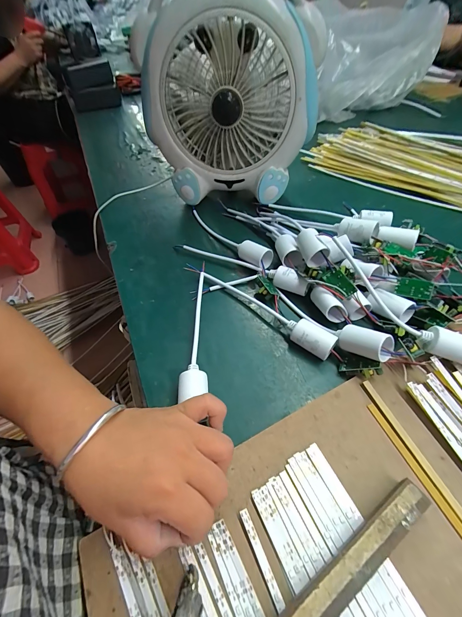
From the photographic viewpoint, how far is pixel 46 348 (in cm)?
25.0

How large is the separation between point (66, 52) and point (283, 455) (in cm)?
242.1

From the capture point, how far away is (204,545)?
0.205 meters

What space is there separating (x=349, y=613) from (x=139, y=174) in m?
0.690

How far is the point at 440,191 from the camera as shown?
0.462 metres

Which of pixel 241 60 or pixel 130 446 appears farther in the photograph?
pixel 241 60

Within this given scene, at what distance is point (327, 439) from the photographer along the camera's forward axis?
0.246 m

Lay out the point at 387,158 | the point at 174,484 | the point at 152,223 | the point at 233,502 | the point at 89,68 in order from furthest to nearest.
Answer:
the point at 89,68 → the point at 387,158 → the point at 152,223 → the point at 233,502 → the point at 174,484

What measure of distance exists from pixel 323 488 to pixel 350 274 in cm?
21.7

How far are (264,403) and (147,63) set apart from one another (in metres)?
0.444

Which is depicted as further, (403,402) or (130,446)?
(403,402)

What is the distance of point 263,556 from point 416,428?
6.59 inches

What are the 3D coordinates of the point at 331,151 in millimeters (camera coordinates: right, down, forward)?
(209, -326, 571)

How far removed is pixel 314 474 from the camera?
0.753 feet

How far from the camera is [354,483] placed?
0.226 m

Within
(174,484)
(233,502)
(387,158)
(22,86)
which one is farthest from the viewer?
(22,86)

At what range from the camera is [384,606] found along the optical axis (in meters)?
0.183

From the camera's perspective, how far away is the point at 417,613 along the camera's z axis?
0.181m

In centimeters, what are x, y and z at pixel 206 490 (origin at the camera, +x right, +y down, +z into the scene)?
(-1.7, 12.6, 19.1)

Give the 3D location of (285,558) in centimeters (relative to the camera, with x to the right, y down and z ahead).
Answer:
(3.9, 17.9, 19.8)

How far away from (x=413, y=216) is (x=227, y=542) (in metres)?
0.497

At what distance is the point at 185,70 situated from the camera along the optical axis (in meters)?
0.417

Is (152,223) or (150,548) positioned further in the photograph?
(152,223)
